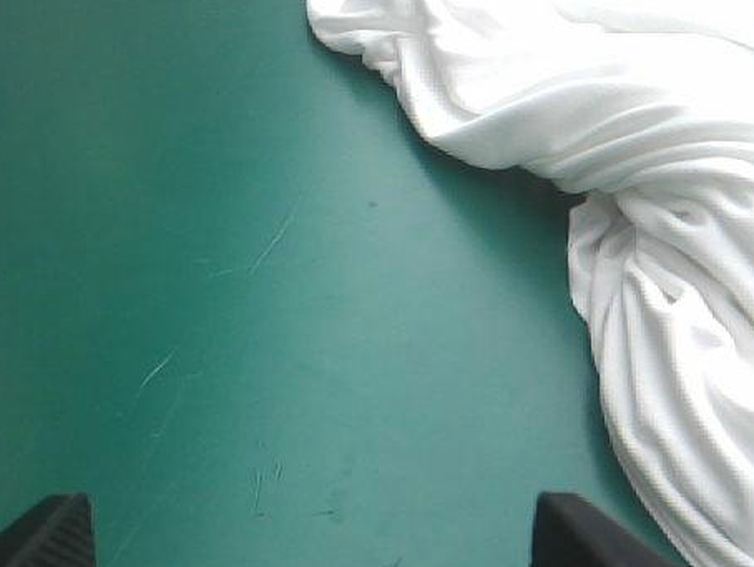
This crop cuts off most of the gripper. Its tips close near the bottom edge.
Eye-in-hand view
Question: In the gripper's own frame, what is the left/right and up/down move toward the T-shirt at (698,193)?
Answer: right 12.7 cm, up 2.2 cm

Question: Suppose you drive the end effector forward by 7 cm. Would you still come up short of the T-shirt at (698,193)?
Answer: yes

